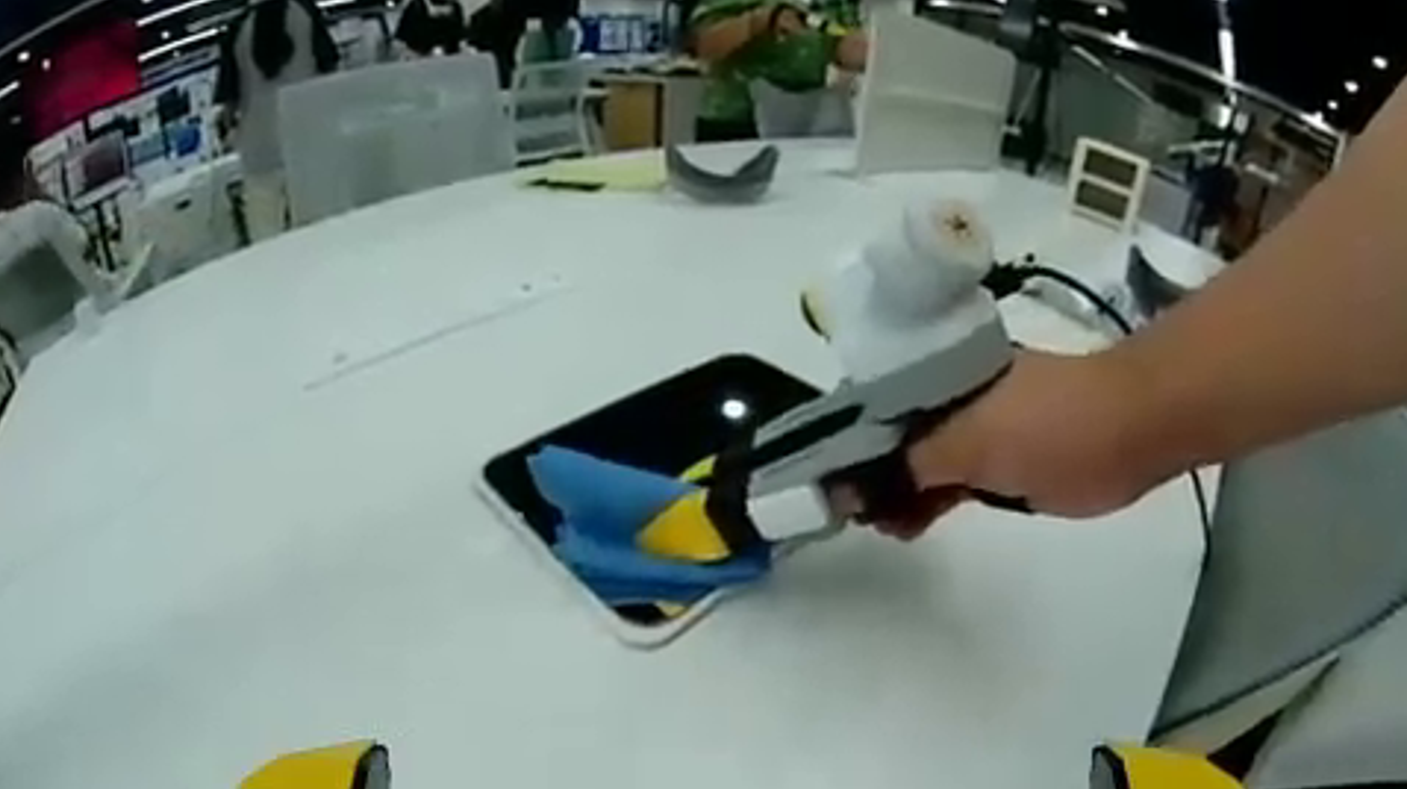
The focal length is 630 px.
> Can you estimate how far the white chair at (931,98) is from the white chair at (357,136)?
Best guess: 118 cm.
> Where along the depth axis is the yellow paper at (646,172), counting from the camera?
101 cm.
